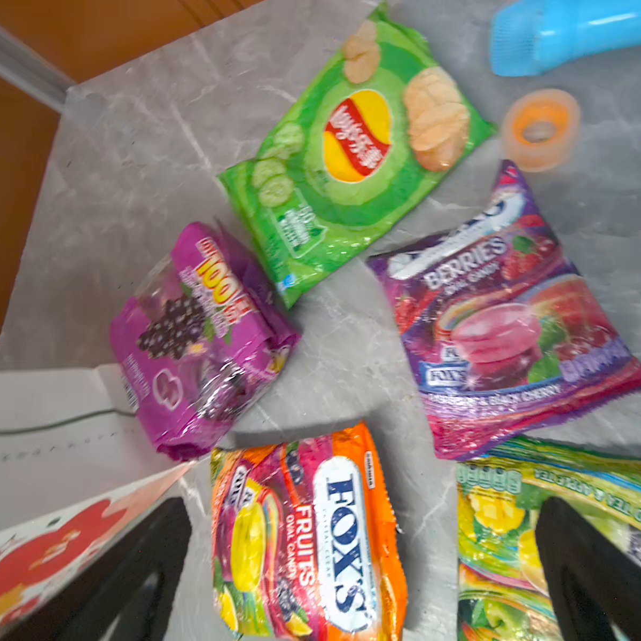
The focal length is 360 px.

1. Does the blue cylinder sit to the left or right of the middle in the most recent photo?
Right.
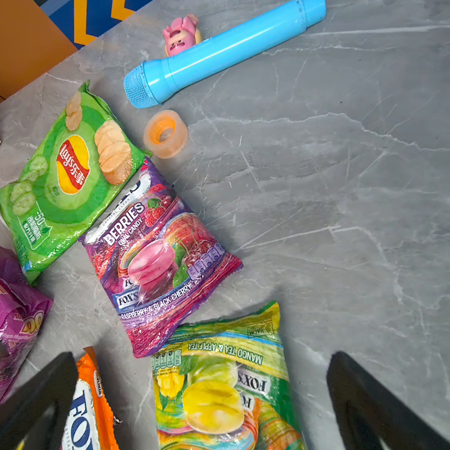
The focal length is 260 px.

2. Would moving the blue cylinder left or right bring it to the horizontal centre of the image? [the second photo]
Right.
